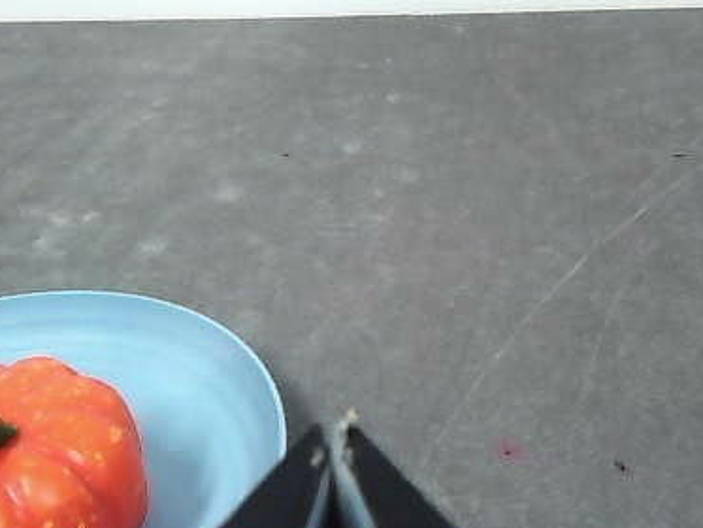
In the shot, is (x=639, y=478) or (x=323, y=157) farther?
(x=323, y=157)

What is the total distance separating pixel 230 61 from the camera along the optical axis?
2.184 ft

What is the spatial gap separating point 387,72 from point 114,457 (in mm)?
445

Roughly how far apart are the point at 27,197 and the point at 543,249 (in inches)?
11.35

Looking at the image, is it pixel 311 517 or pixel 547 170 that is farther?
pixel 547 170

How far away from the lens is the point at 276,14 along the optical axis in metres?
0.770

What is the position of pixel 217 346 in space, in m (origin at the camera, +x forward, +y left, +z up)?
(0.320, 0.051, -0.031)

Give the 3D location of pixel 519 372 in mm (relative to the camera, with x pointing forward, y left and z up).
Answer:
(331, -65, -42)

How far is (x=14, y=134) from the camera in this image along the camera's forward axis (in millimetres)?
561

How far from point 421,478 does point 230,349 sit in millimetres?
84

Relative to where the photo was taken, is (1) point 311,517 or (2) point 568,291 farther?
(2) point 568,291

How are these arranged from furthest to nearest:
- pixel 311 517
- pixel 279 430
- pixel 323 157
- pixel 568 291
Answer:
pixel 323 157, pixel 568 291, pixel 279 430, pixel 311 517

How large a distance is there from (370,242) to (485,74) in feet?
0.789

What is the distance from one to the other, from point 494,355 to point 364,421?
63mm

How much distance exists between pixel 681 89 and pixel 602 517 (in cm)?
37.6

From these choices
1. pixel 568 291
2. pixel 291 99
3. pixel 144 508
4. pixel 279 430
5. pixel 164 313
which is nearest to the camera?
pixel 144 508

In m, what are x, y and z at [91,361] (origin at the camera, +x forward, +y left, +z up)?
(0.342, 0.105, -0.039)

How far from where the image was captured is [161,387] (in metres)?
0.327

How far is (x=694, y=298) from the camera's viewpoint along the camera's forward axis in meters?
0.365

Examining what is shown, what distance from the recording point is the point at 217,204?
464 mm

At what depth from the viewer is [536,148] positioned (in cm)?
50.1

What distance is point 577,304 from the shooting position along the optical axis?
0.366 m

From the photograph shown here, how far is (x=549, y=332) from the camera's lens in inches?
13.82
